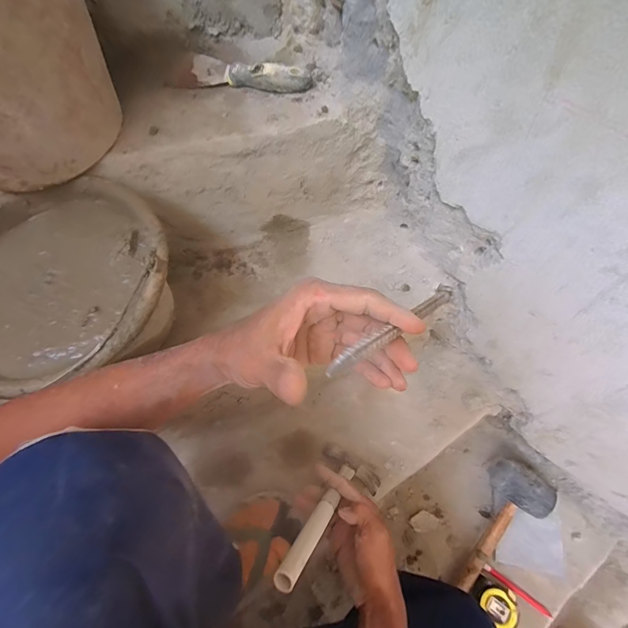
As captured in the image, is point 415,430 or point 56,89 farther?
point 415,430

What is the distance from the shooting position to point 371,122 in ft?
1.52

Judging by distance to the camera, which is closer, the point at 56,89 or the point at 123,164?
the point at 56,89

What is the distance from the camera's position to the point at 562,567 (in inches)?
25.55

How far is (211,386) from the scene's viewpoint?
0.31 m

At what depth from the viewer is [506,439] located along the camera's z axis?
75.3 cm

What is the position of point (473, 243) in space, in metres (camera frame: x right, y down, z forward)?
(0.203, -0.090, 0.463)

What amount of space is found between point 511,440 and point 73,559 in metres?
0.79

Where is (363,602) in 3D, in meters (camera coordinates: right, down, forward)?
(0.056, 0.331, 0.417)

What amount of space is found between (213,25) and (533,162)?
0.44 meters

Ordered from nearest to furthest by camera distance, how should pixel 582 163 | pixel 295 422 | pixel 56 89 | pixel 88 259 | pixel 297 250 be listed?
pixel 582 163 → pixel 56 89 → pixel 88 259 → pixel 297 250 → pixel 295 422

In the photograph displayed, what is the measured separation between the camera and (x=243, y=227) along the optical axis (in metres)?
0.57

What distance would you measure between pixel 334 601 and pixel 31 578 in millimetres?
662

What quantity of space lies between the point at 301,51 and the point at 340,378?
51.6 cm

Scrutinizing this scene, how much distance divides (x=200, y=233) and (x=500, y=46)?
1.441 feet

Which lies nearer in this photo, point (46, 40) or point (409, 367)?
point (409, 367)

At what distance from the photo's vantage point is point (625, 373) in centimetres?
40.8

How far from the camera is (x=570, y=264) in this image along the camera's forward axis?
0.37 meters

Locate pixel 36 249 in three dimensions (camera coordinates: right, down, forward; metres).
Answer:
(-0.328, -0.076, 0.431)

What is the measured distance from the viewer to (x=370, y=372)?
0.962 feet

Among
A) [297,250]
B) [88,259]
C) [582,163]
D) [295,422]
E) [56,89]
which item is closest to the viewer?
[582,163]

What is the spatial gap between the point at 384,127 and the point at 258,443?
20.47 inches

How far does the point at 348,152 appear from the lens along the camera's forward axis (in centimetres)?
48.8
